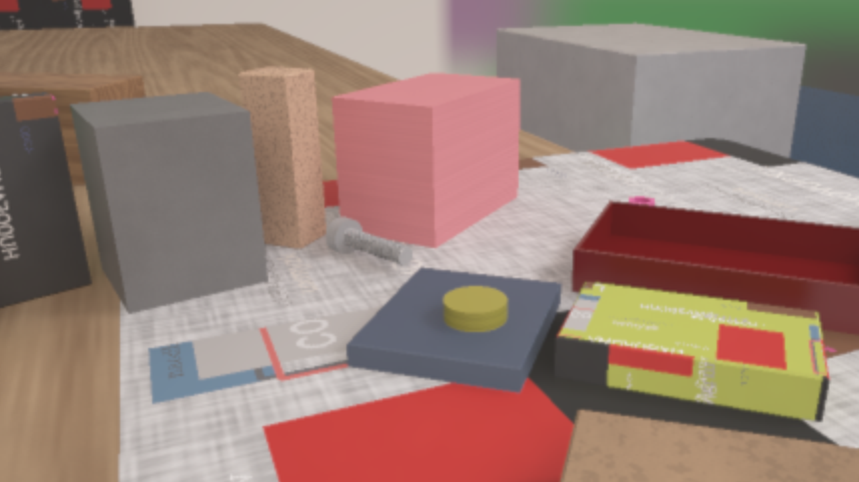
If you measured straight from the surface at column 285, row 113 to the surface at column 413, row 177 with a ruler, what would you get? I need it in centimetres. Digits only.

5.9

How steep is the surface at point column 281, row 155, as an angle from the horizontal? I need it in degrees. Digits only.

90

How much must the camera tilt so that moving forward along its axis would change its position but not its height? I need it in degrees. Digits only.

20

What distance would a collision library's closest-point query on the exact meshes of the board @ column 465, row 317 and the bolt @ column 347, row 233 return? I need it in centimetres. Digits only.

1.3

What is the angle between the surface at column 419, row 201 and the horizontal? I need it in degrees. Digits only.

90

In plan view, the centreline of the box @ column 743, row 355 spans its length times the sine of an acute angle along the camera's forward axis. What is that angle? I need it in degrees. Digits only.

22

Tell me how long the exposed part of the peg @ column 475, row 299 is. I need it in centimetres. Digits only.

0.7

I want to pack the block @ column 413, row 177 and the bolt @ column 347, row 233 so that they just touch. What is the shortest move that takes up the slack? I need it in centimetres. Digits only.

1.3

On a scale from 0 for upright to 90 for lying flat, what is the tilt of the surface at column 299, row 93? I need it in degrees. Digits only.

0

